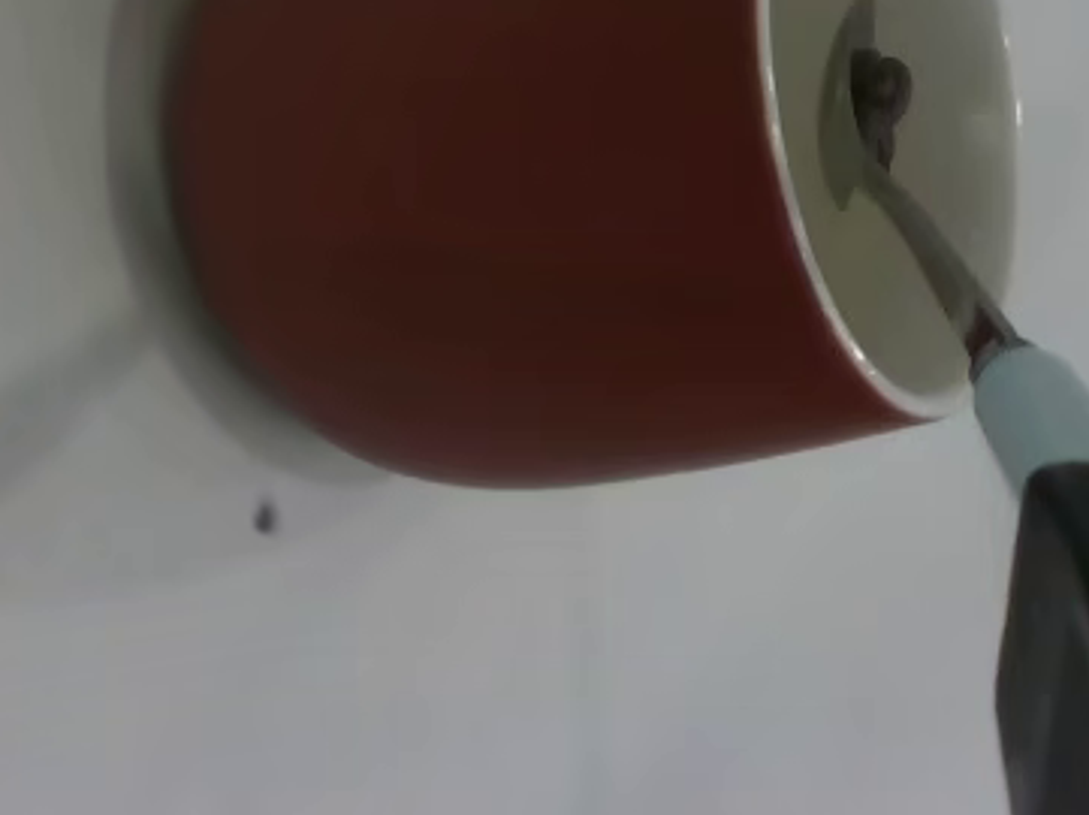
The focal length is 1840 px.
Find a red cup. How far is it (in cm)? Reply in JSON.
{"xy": [508, 221], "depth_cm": 21.2}
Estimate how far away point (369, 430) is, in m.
0.240
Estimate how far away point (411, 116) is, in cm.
21.5
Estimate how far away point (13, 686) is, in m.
0.216
